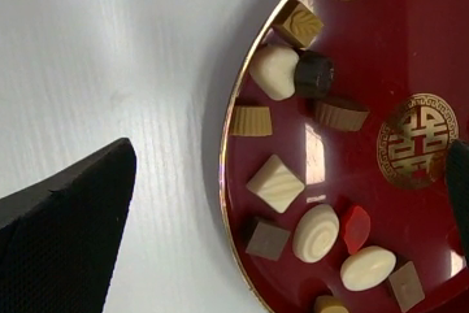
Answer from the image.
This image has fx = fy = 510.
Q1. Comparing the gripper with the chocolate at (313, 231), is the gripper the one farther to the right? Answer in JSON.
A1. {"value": false}

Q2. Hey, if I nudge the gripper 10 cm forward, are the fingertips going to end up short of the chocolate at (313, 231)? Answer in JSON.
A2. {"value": false}

